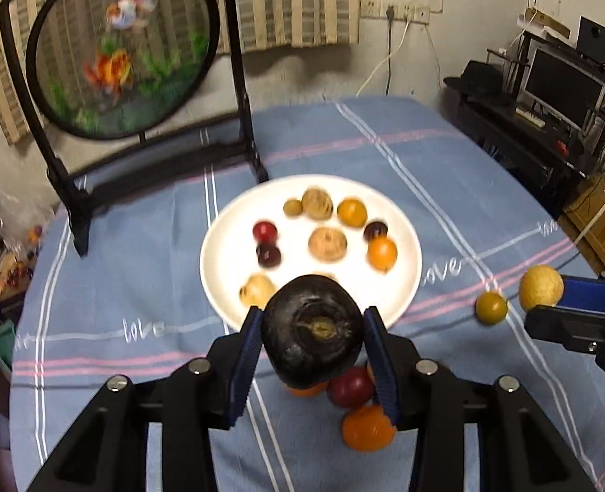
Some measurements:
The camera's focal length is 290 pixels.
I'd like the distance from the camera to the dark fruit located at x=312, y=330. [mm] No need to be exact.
108
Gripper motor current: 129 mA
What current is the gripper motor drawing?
The gripper motor is drawing 129 mA.
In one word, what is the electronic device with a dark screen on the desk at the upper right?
Monitor
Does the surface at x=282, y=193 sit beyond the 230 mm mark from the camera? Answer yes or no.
yes
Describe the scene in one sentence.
A black gripper holds a dark round fruit above a table with a blue cloth, where a white plate and several other fruits lie near a round decorative panel with a goldfish on it.
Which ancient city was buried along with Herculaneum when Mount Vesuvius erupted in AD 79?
Pompeii
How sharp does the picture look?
Slightly soft
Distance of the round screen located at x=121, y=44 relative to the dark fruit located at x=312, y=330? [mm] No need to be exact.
424
